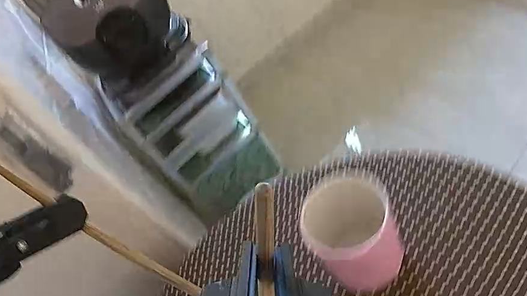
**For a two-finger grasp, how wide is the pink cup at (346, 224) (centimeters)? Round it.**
approx. 8 centimeters

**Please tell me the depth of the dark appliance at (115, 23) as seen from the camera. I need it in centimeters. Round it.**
approx. 74 centimeters

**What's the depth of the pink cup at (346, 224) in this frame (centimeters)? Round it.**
approx. 34 centimeters

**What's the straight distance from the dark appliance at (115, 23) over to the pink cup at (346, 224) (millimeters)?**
approx. 679 millimeters

